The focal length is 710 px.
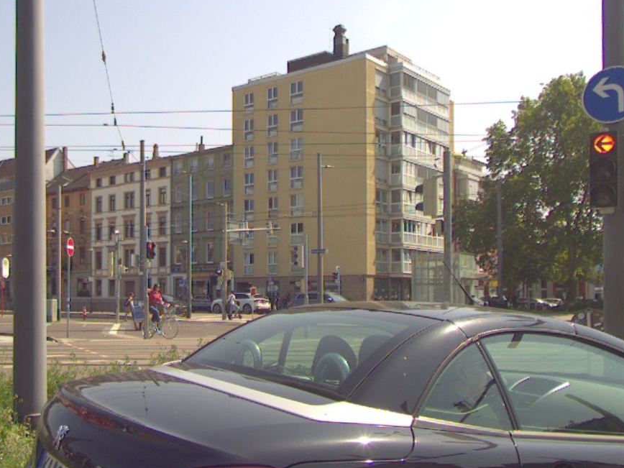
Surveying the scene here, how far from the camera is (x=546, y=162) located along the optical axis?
69416 millimetres

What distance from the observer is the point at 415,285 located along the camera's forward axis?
5194 cm

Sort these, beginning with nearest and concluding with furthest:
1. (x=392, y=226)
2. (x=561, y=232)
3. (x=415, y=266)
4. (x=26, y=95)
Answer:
(x=26, y=95) < (x=415, y=266) < (x=561, y=232) < (x=392, y=226)

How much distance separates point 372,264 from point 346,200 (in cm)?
619

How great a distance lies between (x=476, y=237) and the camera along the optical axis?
66430 mm

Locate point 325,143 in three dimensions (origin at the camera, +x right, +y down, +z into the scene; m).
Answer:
(1.09, -8.26, 69.72)

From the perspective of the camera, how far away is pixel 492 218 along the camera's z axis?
6769 centimetres

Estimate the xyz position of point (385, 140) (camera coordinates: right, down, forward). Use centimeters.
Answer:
(677, -859, 7167)

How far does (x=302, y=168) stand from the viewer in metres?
70.9

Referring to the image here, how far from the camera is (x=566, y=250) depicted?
6935cm

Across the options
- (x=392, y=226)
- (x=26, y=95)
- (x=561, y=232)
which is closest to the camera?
(x=26, y=95)

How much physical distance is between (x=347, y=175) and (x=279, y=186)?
758 centimetres

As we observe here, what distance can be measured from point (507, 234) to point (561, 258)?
19.6 ft

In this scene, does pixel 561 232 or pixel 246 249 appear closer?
pixel 561 232

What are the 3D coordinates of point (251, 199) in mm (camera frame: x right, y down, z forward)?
(-6302, -3476, 74007)

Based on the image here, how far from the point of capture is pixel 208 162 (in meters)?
78.0

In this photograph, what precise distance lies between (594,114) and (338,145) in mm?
60531

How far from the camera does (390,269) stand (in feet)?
231

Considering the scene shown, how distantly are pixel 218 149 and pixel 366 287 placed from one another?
22.4 m

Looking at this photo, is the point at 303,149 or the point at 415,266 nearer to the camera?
the point at 415,266

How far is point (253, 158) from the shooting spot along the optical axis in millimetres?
74275

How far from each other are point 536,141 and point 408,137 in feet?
37.7

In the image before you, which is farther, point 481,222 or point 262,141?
point 262,141
